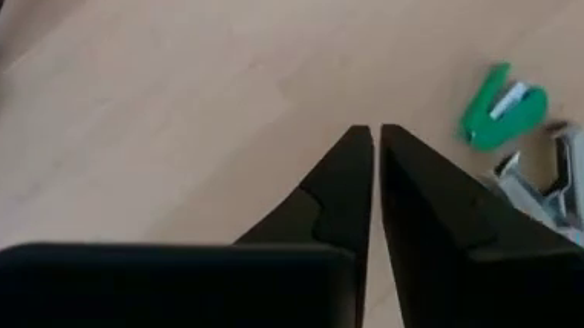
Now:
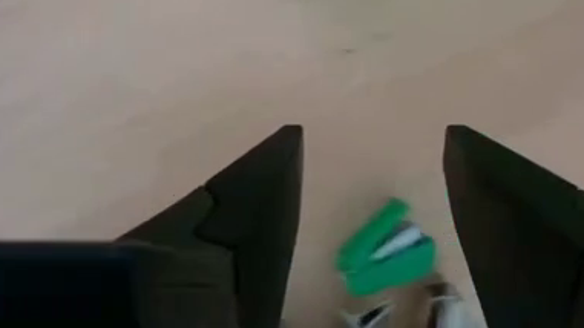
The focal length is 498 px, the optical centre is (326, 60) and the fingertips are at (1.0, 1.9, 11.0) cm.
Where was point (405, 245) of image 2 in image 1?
[516, 99]
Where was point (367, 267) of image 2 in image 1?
[487, 126]
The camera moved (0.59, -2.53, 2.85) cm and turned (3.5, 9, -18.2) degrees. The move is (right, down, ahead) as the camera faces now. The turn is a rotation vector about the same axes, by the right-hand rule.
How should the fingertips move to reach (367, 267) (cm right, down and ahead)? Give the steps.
Same point in image 1: (487, 126)
Lens distortion: small
With the camera's turn undone = (487, 126) rotated by (-3.5, -9, 18.2) degrees = (374, 188)
Parallax in y = 188 - 267 = -79 px
Pixels from centre = 188 - 60 = 128 px
Depth = (focal length * move down - pixels from centre * move ahead) / parallax = (498 * (-2.53) - 128 * 2.85) / (-79) = (-1259.94 - 364.8) / (-79) = -1624.74 / (-79) = 20.6 cm
Right of the camera = (x - centre x) * depth / focal length = (367 - 326) * 20.6 / 498 = 1.7 cm
Down from the camera = (y - centre y) * depth / focal length = (267 - 60) * 20.6 / 498 = 8.6 cm
Offset = (right, down, depth) - fingertips = (1.7, 8.6, 20.6) - (1.0, 1.9, 11.0) = (0.7, 6.7, 9.6) cm
Would closing now pinch that exact spot? no
